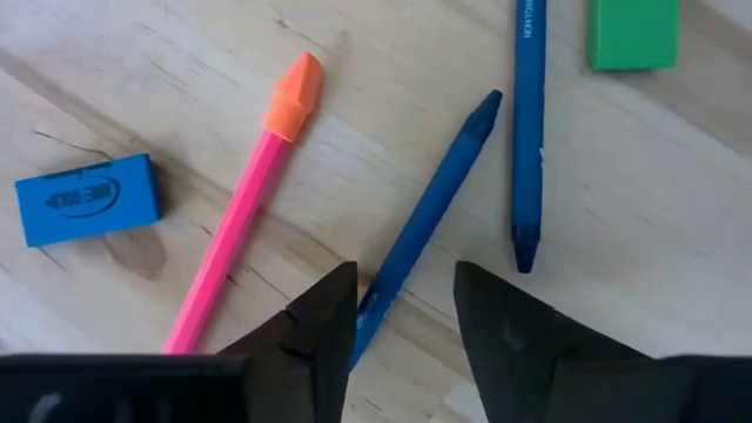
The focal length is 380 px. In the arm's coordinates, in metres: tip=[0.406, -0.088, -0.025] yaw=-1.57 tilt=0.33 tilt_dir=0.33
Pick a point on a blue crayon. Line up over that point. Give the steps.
Blue crayon: pixel (425, 223)
Going straight down, the gripper lands at: (413, 281)
Error right in the picture ≈ 0.003 m
Error up in the picture ≈ 0.017 m
Picture right, in the arm's axes = (cos(yaw), sin(yaw)) = (cos(-1.57), sin(-1.57)) = (0.001, -1.000)
Picture up, in the arm's axes = (-sin(yaw), cos(yaw)) = (1.000, 0.001)
Move = error right · picture right + error up · picture up = 0.003 · (0.001, -1.000) + 0.017 · (1.000, 0.001) = (0.017, -0.003) m
New position = tip + move = (0.406, -0.088) + (0.017, -0.003) = (0.423, -0.091) m
Length of the move = √(0.017² + (-0.003)²) = 0.017 m
Lined up already (within 0.02 m)? 0.017 < 0.02, so yes
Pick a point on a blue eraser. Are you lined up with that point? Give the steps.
Blue eraser: pixel (87, 199)
Going straight down, the gripper lands at: (413, 281)
Error right in the picture ≈ -0.087 m
Error up in the picture ≈ 0.024 m
Picture right, in the arm's axes = (cos(yaw), sin(yaw)) = (cos(-1.57), sin(-1.57)) = (0.001, -1.000)
Picture up, in the arm's axes = (-sin(yaw), cos(yaw)) = (1.000, 0.001)
Move = error right · picture right + error up · picture up = -0.087 · (0.001, -1.000) + 0.024 · (1.000, 0.001) = (0.024, 0.087) m
New position = tip + move = (0.406, -0.088) + (0.024, 0.087) = (0.430, -0.001) m
Length of the move = √(0.024² + 0.087²) = 0.090 m
Lined up (within 0.02 m)? 0.090 ≥ 0.02, so no
